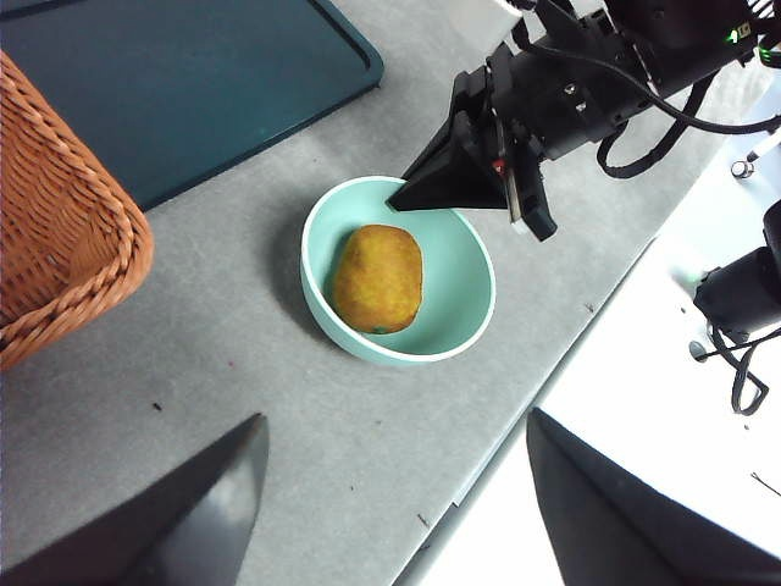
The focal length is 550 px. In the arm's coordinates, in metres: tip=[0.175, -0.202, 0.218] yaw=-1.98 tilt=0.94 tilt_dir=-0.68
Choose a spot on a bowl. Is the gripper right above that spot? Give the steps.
Bowl: at (459, 283)
Going straight down, the gripper lands at: (270, 539)
Error right in the image ≈ 0.098 m
Error up in the image ≈ 0.151 m
Image right, in the arm's axes = (cos(yaw), sin(yaw)) = (cos(-1.98), sin(-1.98)) = (-0.398, -0.917)
Image up, in the arm's axes = (-sin(yaw), cos(yaw)) = (0.917, -0.398)
Move = error right × image right + error up × image up = 0.098 × (-0.398, -0.917) + 0.151 × (0.917, -0.398) = (0.099, -0.150) m
New position = tip + move = (0.175, -0.202) + (0.099, -0.150) = (0.274, -0.352) m
Length of the move = √(0.099² + (-0.150)²) = 0.180 m
Lined up (within 0.02 m)? 0.180 ≥ 0.02, so no
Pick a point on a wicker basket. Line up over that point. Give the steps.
Wicker basket: at (77, 244)
Going straight down, the gripper lands at: (270, 539)
Error right in the image ≈ -0.115 m
Error up in the image ≈ 0.125 m
Image right, in the arm's axes = (cos(yaw), sin(yaw)) = (cos(-1.98), sin(-1.98)) = (-0.398, -0.917)
Image up, in the arm's axes = (-sin(yaw), cos(yaw)) = (0.917, -0.398)
Move = error right × image right + error up × image up = -0.115 × (-0.398, -0.917) + 0.125 × (0.917, -0.398) = (0.160, 0.056) m
New position = tip + move = (0.175, -0.202) + (0.160, 0.056) = (0.335, -0.146) m
Length of the move = √(0.160² + 0.056²) = 0.170 m
Lined up before the move (within 0.02 m)? 0.170 ≥ 0.02, so no
